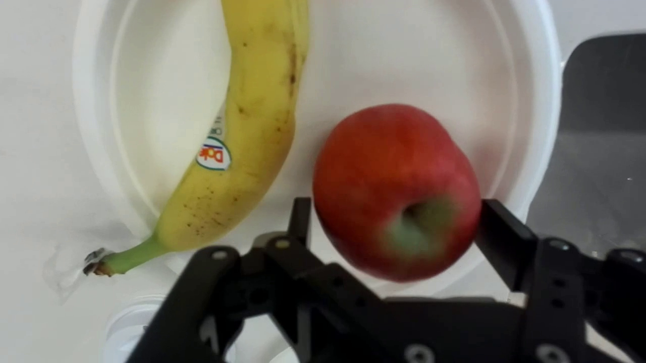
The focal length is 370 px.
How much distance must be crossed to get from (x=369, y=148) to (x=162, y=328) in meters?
0.089

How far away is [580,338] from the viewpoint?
0.073m

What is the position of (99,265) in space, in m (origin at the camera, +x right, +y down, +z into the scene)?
(-0.117, 0.043, 0.192)

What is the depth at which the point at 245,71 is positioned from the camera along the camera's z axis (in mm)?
151

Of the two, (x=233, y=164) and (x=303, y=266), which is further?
(x=233, y=164)

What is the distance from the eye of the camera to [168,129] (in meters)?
0.191

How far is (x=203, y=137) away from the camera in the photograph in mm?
192

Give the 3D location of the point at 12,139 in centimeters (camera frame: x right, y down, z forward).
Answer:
(-16.9, -2.4, 20.1)

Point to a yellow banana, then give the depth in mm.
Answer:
(262,111), 157 mm

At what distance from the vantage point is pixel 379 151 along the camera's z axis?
0.448ft

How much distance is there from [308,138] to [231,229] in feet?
0.204

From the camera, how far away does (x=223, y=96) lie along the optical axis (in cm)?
18.3

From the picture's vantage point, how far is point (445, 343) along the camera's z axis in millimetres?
79

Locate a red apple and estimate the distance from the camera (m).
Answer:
(388,152), 0.136 m

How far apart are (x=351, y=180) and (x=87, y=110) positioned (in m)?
0.128

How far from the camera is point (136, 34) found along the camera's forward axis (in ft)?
0.547

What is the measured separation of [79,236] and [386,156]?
198 mm

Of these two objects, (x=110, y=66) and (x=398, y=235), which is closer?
(x=398, y=235)

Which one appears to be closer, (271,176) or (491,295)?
(271,176)

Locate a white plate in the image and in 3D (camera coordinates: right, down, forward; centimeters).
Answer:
[404, 56], at (3.6, -5.9, 17.1)
